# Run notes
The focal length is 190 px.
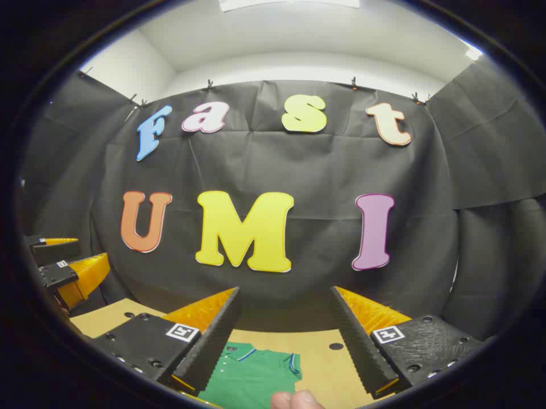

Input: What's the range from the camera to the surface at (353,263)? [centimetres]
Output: about 55.4 centimetres
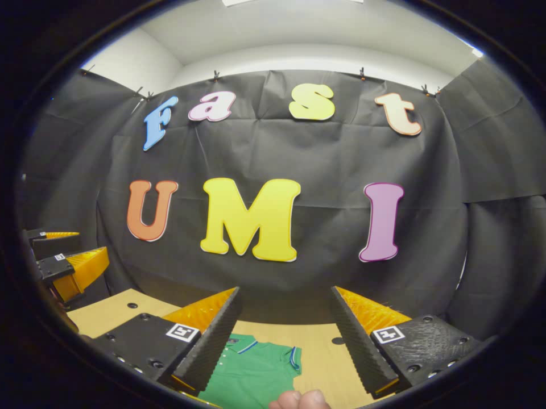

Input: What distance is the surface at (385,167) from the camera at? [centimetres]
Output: about 56.2 centimetres
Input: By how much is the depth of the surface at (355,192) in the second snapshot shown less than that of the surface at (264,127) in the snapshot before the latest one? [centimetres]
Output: 12.6 centimetres
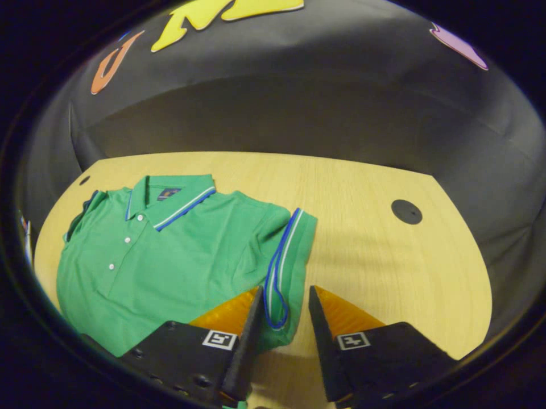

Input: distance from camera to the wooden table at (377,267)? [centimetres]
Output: about 16.0 centimetres
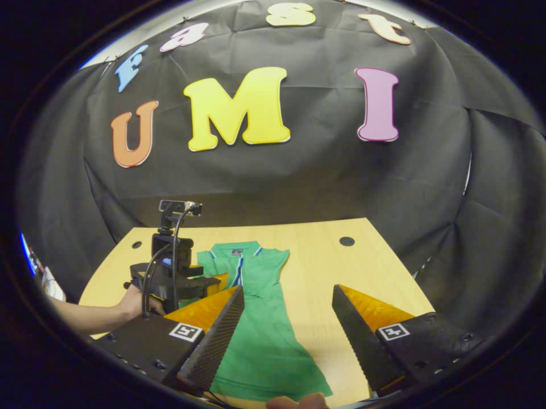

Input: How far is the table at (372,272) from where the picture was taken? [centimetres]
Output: about 43.4 centimetres
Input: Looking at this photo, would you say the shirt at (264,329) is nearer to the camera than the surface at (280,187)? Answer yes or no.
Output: yes
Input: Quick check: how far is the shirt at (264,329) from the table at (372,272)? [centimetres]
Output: about 34.5 centimetres
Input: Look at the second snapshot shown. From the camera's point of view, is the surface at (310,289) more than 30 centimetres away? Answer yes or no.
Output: yes
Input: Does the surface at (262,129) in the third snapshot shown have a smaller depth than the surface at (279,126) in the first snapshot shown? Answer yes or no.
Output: yes
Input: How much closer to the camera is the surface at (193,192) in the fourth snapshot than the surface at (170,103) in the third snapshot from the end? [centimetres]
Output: 10.0 centimetres
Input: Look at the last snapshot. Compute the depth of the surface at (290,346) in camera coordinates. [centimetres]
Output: about 26.0 centimetres
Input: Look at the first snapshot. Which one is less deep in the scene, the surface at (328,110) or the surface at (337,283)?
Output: the surface at (337,283)
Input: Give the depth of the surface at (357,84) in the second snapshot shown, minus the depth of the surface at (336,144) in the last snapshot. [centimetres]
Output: 13.4 centimetres
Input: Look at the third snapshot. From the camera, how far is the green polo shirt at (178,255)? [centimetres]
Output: about 17.2 centimetres
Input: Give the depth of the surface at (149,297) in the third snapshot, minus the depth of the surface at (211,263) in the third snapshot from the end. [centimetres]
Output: -47.0 centimetres
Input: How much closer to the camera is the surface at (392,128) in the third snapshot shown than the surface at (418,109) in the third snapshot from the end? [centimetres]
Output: 30.8 centimetres
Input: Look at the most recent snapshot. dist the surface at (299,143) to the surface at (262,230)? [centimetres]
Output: about 38.9 centimetres
